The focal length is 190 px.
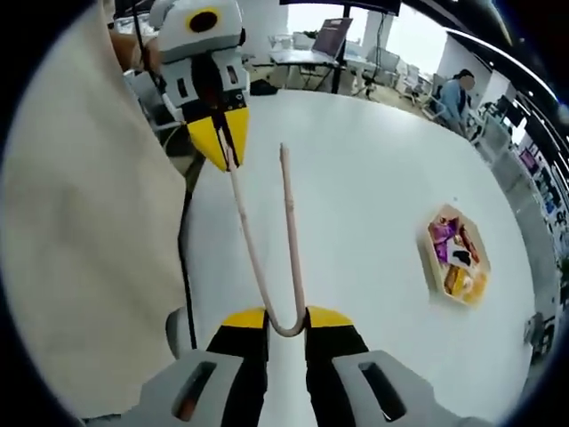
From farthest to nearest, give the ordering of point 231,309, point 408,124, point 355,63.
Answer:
point 355,63
point 408,124
point 231,309

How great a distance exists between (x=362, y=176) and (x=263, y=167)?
0.190 metres

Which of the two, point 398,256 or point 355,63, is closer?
point 398,256

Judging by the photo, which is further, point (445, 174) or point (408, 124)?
point (408, 124)

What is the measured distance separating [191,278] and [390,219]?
32.6cm

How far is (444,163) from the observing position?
1.366ft

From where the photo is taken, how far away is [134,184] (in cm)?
14.3

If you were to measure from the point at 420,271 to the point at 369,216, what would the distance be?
13.0 cm

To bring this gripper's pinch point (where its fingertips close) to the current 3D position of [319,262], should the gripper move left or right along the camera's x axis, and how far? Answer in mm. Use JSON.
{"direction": "right", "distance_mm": 32}

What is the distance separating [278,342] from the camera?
0.189 m

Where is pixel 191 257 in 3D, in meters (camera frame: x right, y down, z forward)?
(-0.137, 0.055, 0.240)

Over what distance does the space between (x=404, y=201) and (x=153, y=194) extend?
406mm

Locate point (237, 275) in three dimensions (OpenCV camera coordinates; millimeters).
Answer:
(-65, 73, 232)

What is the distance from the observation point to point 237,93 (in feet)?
0.433

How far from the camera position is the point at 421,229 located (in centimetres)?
28.3

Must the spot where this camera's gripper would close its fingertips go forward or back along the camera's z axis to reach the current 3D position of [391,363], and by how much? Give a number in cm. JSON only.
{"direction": "back", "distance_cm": 8.3}

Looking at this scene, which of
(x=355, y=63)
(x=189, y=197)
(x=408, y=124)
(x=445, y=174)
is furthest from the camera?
(x=355, y=63)

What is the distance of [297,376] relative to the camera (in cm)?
16.6

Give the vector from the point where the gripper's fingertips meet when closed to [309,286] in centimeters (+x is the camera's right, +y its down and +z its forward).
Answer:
(1.7, 3.0, 10.2)

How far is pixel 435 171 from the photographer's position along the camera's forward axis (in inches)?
15.10

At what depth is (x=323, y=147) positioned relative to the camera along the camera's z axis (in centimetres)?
38.0

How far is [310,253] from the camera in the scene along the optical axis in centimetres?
25.3

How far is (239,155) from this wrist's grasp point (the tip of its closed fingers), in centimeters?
11.7

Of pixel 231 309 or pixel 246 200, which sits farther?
pixel 246 200

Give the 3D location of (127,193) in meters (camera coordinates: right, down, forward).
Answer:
(-0.154, -0.025, 0.131)

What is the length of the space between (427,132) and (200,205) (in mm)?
770

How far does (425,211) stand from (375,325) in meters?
0.249
